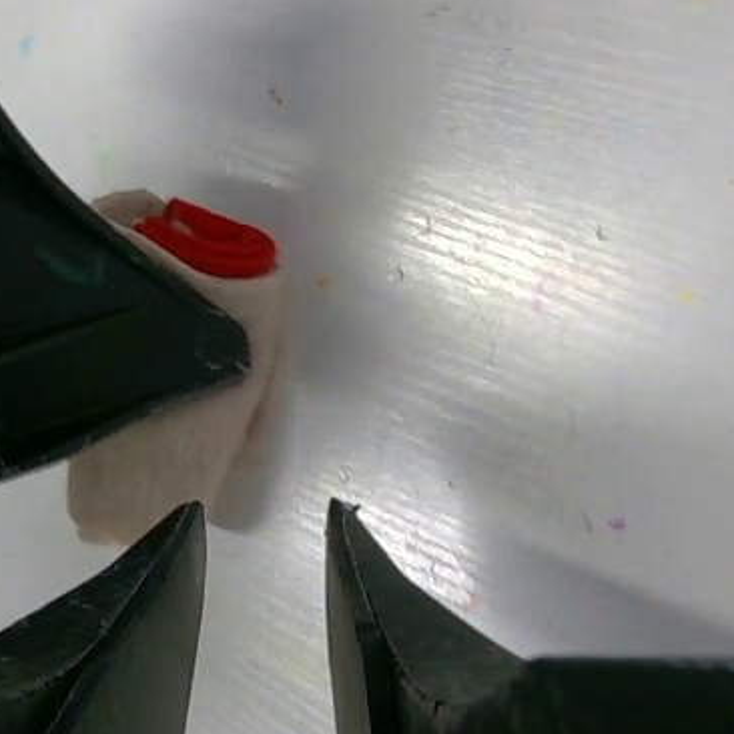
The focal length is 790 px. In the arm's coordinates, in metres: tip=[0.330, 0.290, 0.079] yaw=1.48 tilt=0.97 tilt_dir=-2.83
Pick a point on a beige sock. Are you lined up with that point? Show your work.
Beige sock: pixel (169, 462)
Where the gripper would land if lowered straight down: (400, 497)
Error right in the image ≈ -0.051 m
Error up in the image ≈ 0.009 m
Image right, in the arm's axes = (cos(yaw), sin(yaw)) = (cos(1.48), sin(1.48)) = (0.091, 0.996)
Image up, in the arm's axes = (-sin(yaw), cos(yaw)) = (-0.996, 0.091)
Move = error right · image right + error up · image up = -0.051 · (0.091, 0.996) + 0.009 · (-0.996, 0.091) = (-0.014, -0.050) m
Goal = tip + move = (0.330, 0.290) + (-0.014, -0.050) = (0.316, 0.240) m
Distance to move = √((-0.014)² + (-0.050)²) = 0.052 m
Lined up (within 0.02 m)? 0.052 ≥ 0.02, so no
